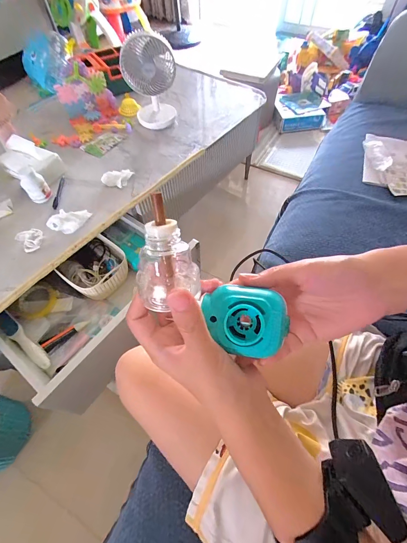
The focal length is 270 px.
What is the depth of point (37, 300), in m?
0.680
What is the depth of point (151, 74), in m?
0.801
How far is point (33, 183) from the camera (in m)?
0.689
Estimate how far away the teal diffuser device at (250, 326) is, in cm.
20.7
